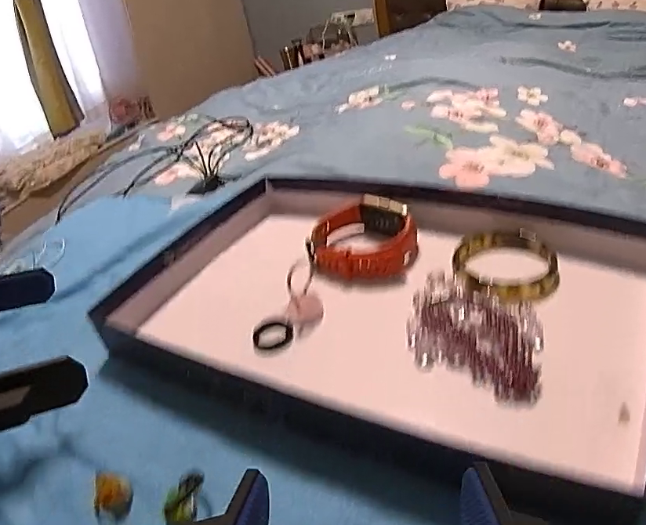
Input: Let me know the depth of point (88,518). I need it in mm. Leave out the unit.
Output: 179
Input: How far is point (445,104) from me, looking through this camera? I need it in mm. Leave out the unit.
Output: 720
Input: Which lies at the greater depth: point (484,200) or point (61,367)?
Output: point (484,200)
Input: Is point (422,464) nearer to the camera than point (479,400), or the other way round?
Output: point (422,464)
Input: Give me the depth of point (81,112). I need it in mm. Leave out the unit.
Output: 2388
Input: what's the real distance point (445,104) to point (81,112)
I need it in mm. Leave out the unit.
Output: 2357
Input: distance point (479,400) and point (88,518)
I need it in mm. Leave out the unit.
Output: 187
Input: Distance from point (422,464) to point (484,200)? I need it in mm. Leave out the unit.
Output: 190
